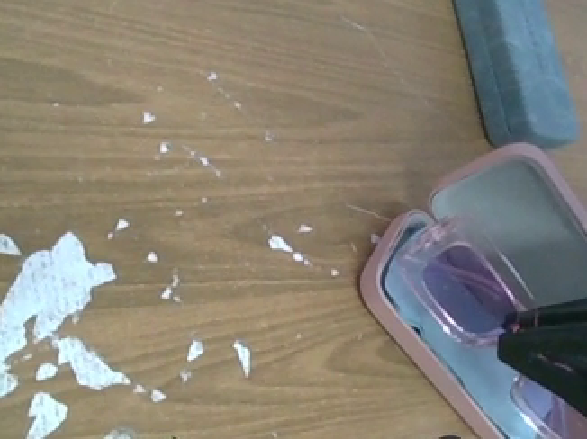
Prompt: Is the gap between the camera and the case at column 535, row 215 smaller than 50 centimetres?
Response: yep

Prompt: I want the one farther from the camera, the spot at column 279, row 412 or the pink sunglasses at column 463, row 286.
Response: the pink sunglasses at column 463, row 286

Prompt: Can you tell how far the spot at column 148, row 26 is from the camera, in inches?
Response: 13 inches

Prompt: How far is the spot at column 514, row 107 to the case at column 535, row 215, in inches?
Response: 5 inches

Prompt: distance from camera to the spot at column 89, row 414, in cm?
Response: 26 centimetres

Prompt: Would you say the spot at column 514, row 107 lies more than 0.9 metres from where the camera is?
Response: nope

